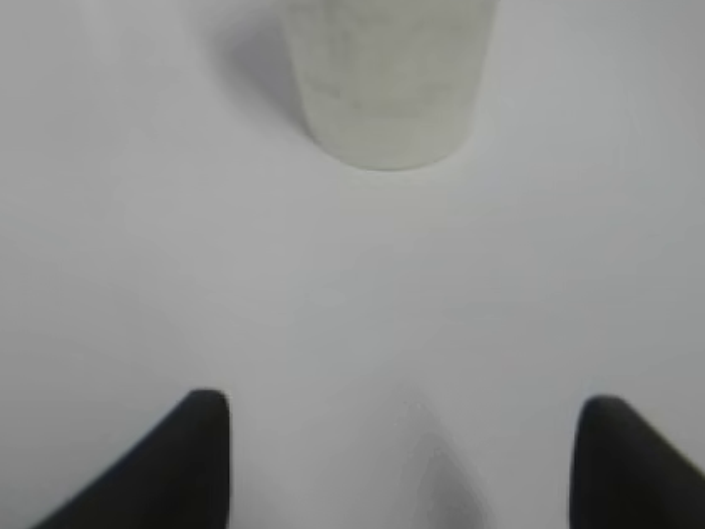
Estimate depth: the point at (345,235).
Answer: 216 millimetres
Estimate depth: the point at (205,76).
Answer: 264 millimetres
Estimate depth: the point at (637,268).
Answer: 204 millimetres
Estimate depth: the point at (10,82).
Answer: 265 millimetres
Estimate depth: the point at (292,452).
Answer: 177 millimetres
